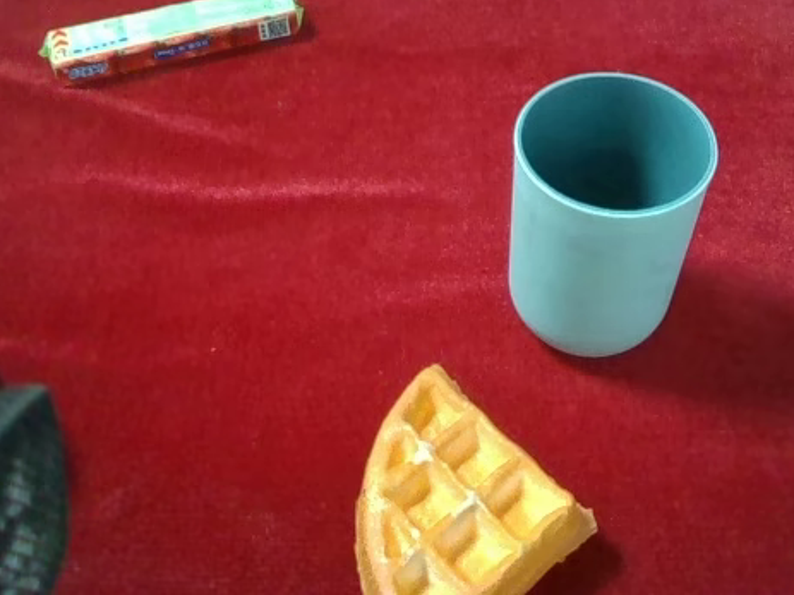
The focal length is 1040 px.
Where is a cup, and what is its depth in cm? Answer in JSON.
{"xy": [613, 150], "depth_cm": 42.1}
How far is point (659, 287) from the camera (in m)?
0.40
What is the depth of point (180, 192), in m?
0.50
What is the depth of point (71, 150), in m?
0.51
